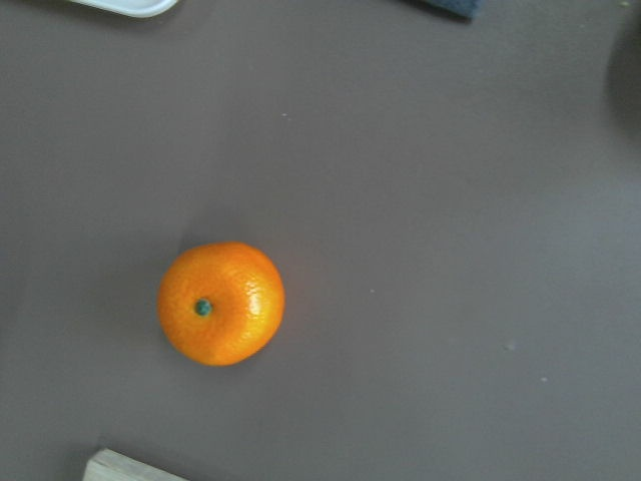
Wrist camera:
For a two-finger grasp, how wide is the orange?
A: 7 centimeters
B: 1 centimeter
C: 4 centimeters
D: 2 centimeters
A

What's the distance from my viewpoint to the orange?
A: 111 centimeters
B: 233 centimeters
C: 53 centimeters
D: 25 centimeters
D

